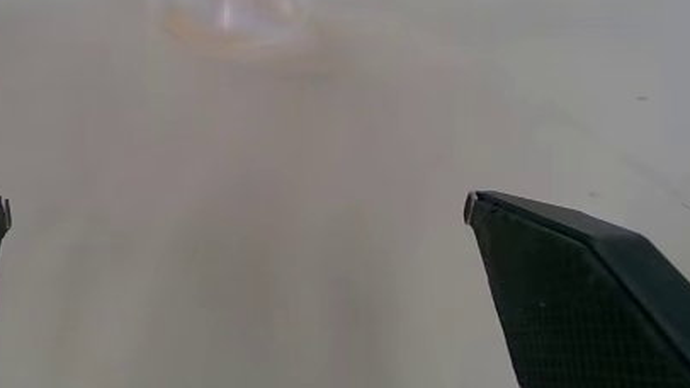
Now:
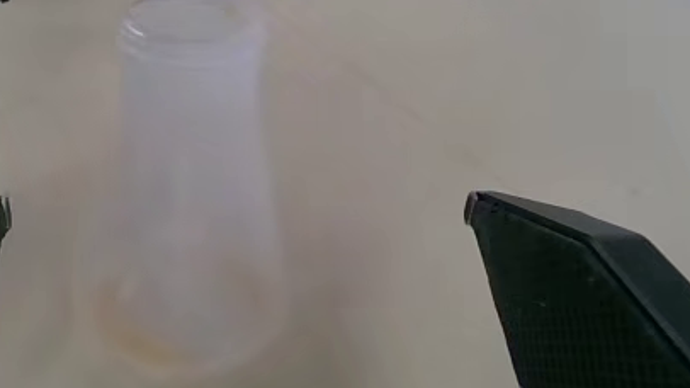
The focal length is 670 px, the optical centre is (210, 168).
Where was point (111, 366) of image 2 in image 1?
[58, 234]
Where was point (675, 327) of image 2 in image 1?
on the gripper
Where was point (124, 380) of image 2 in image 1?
[73, 247]
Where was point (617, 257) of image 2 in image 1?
on the gripper
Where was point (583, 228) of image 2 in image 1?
on the gripper
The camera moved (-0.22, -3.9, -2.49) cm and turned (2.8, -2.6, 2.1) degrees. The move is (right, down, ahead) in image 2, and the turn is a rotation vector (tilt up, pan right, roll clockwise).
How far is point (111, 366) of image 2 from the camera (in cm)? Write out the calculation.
Same point in image 1: (58, 234)
Lens distortion: small
With the camera's turn undone = (58, 234) rotated by (-2.8, 2.6, -2.1) degrees = (92, 271)
Shift in y = 271 - 366 = -95 px
Pixels from centre = 271 - 168 = 103 px
Depth = (focal length * move down - pixels from centre * move ahead) / shift = (670 * (-3.9) - 103 * (-2.49)) / (-95) = (-2613 - (-256.47)) / (-95) = -2356.53 / (-95) = 24.8 cm
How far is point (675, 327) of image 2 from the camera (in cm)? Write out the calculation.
Same point in image 1: it moves with the camera, so can't triangulate
Depth by eye ~ 6.2 cm
